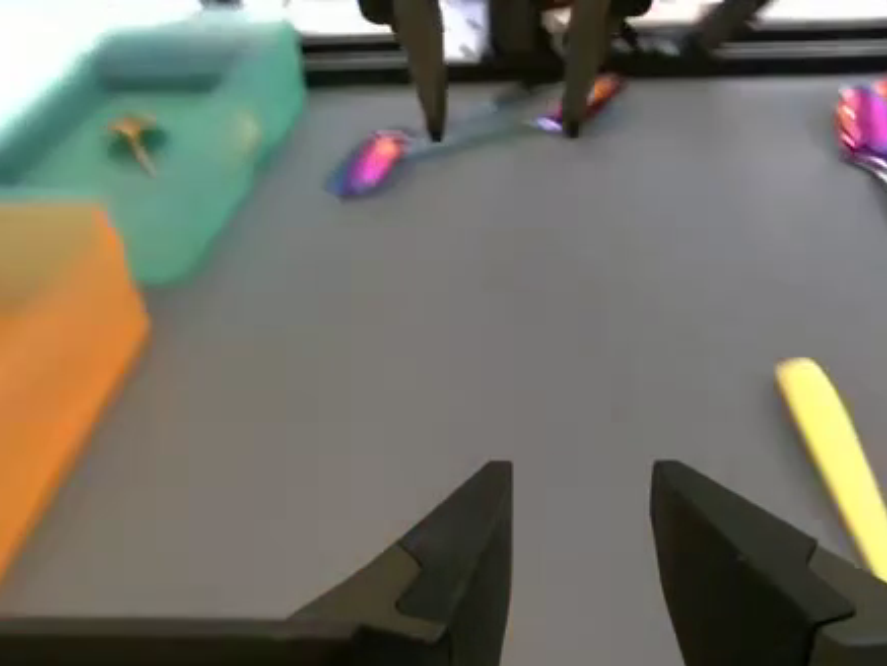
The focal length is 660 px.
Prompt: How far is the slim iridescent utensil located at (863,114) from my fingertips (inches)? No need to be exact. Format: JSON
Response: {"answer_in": 17}

